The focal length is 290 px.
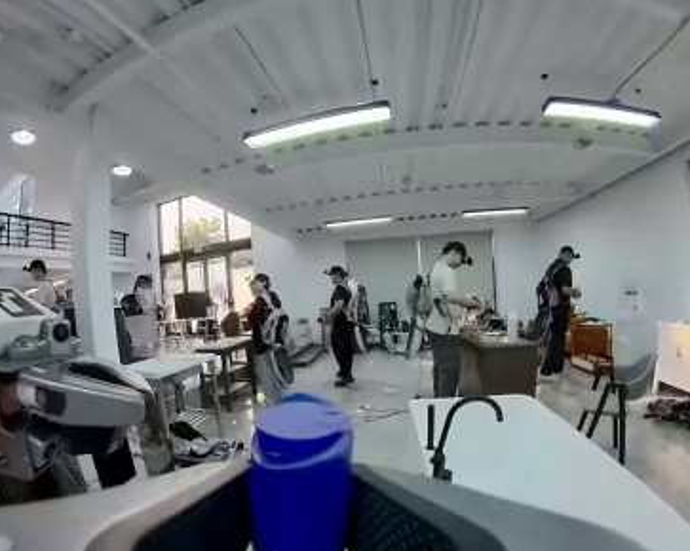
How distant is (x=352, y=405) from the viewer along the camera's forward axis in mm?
2965

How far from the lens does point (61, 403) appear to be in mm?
127

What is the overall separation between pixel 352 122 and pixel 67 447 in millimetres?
2444

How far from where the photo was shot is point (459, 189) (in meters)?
4.773

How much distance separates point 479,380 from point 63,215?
9942 millimetres

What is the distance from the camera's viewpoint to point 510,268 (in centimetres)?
540.8

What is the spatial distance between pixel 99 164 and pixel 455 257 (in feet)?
10.440

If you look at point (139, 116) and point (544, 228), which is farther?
point (544, 228)

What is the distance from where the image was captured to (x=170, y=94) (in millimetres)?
1861

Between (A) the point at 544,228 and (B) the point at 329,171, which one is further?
(A) the point at 544,228

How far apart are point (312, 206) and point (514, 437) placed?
4.499 metres

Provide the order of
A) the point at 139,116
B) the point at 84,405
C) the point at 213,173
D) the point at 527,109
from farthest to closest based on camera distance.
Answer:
the point at 213,173
the point at 527,109
the point at 139,116
the point at 84,405

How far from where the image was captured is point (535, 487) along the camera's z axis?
27.87 inches

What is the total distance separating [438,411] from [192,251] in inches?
205.43

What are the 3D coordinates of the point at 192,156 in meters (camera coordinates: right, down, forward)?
(-1.635, -1.381, 2.871)

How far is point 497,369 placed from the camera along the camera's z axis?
2.159m

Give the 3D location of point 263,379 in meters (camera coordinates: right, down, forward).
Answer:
(-0.910, 1.159, 2.978)

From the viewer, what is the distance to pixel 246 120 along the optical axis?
2459 millimetres

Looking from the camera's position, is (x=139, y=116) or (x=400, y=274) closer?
(x=139, y=116)

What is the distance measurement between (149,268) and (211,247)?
2.127m

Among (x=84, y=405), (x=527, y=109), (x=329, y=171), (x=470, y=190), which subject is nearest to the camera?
(x=84, y=405)

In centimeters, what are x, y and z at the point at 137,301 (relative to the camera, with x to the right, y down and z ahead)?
(-243.3, 23.2, 284.8)

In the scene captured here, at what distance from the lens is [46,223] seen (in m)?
5.324
